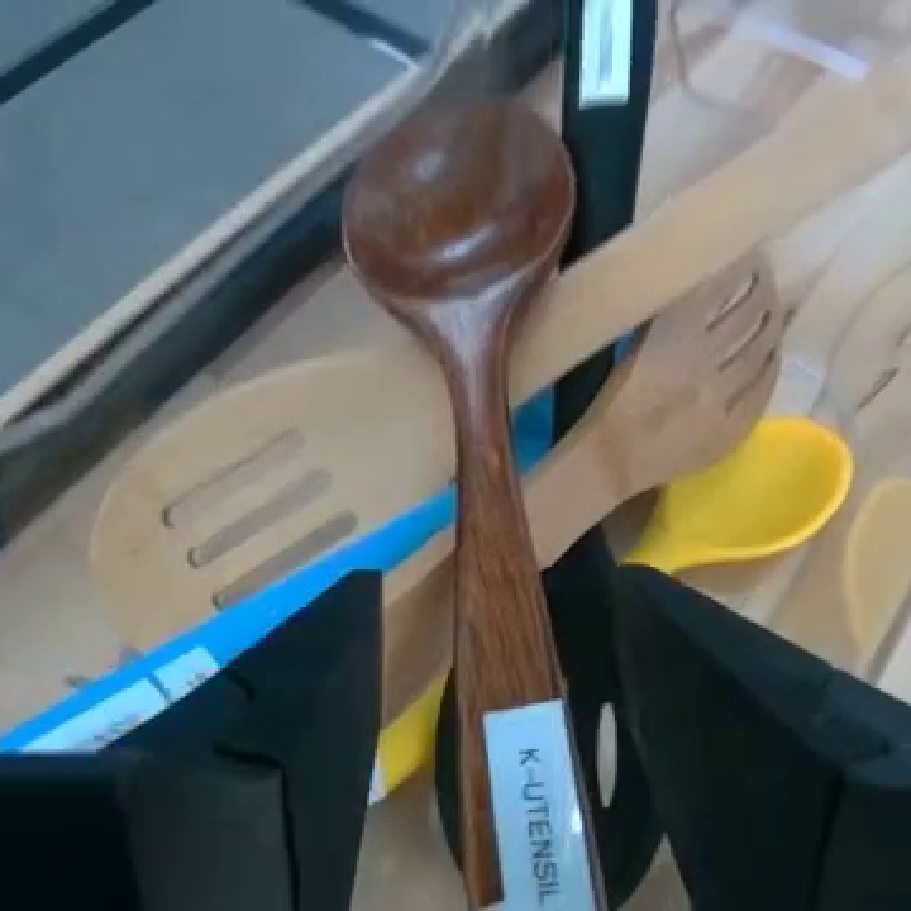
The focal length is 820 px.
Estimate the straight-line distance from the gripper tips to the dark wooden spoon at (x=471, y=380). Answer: 2.9 inches
